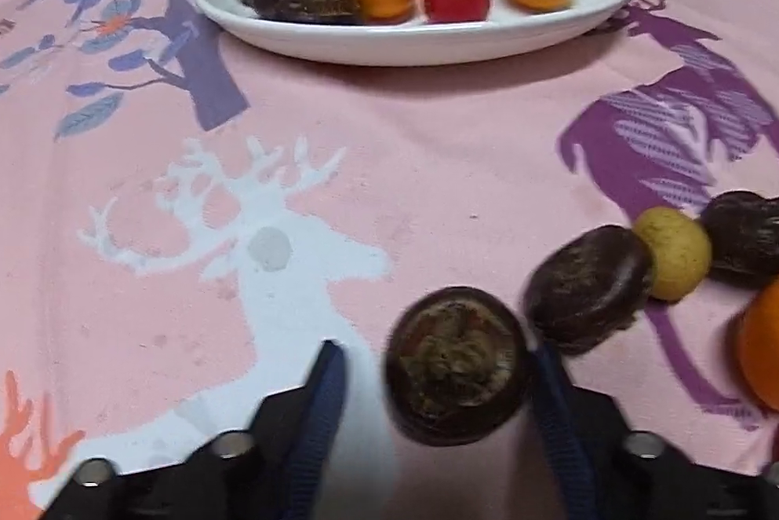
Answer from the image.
1. Which side of the small yellow-green fruit at pixel <675, 253>, left or right as the camera sees it, would you poke so that it slides closer to the shrivelled brown passion fruit at pixel <457, 364>?
Right.
2. Camera's view: is rightward or leftward the way to push the shrivelled brown passion fruit at pixel <457, 364> so it ends up touching the small yellow-green fruit at pixel <675, 253>?
Rightward.
